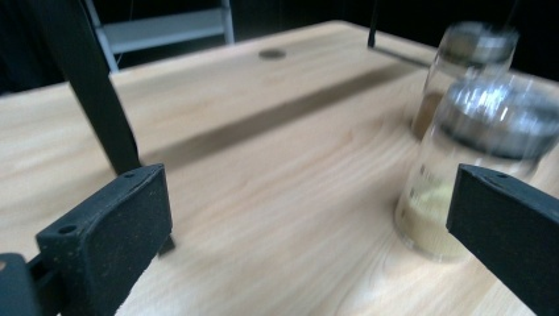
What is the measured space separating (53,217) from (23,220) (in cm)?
2.2

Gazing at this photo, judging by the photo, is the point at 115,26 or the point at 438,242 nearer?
the point at 438,242

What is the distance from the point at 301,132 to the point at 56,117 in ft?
0.943

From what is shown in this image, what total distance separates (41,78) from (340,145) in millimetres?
1987

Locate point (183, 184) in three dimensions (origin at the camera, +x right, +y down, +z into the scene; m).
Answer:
(-0.083, 0.024, 0.250)

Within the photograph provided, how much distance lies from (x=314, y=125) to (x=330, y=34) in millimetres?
338

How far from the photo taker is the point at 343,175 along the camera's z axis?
0.260 metres

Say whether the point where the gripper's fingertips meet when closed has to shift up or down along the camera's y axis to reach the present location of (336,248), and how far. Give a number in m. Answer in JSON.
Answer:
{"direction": "down", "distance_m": 0.057}

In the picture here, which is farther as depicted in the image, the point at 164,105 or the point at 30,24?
the point at 30,24

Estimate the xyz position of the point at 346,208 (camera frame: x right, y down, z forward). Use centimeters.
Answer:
(5.4, 4.1, 23.0)

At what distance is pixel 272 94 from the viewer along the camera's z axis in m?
0.380

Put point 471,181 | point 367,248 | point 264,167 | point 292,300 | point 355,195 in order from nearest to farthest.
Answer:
point 471,181
point 292,300
point 367,248
point 355,195
point 264,167

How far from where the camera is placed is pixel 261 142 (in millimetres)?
298

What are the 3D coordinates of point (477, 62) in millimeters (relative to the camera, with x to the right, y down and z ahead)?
(163, -78, 232)

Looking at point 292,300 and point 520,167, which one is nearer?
point 520,167

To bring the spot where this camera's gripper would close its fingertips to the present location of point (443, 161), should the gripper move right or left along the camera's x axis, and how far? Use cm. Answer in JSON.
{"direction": "right", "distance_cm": 8.1}

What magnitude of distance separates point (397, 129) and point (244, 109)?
7.02 inches

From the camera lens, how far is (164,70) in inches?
17.28

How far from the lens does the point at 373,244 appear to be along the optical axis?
0.205 m

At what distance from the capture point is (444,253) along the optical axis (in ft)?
0.632

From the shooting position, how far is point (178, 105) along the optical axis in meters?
0.355

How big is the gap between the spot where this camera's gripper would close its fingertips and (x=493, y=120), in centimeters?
9.5

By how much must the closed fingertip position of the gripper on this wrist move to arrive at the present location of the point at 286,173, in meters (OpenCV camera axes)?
(-0.003, 0.007, 0.150)

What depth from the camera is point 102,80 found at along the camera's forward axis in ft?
0.384

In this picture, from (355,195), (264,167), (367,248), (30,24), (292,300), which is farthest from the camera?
(30,24)

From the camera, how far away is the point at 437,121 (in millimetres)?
160

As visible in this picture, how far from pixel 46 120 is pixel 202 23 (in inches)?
64.64
